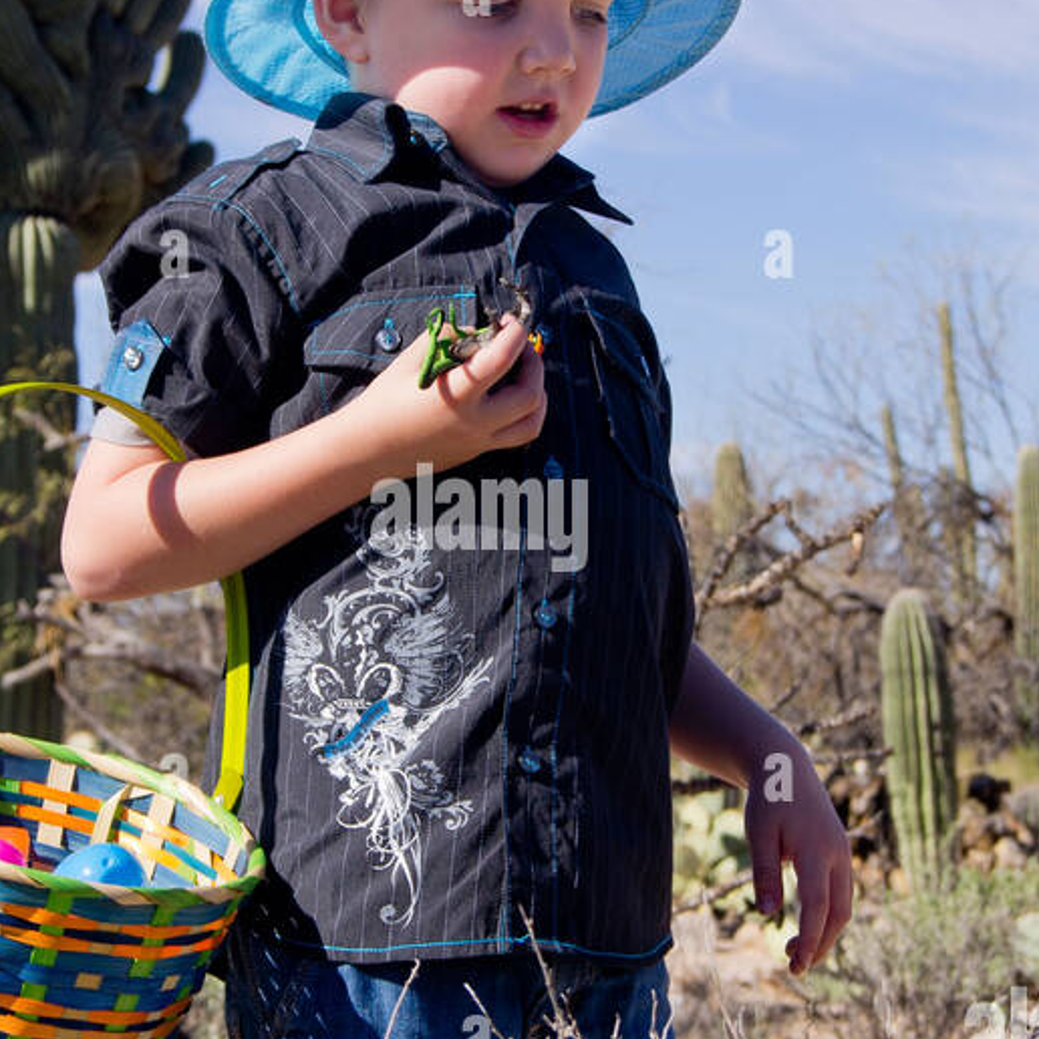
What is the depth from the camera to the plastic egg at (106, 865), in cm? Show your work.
Edge pixels: (57, 866), (146, 878)
True size across the view ≈ 8.2 cm
Apparent size = √((146 − 57)² + (878 − 866)²) = 90 px
Focal length ≈ 2340 px
Depth = focal length × true size ÷ apparent size = 2340 × 8.2 ÷ 90 = 213.2 cm
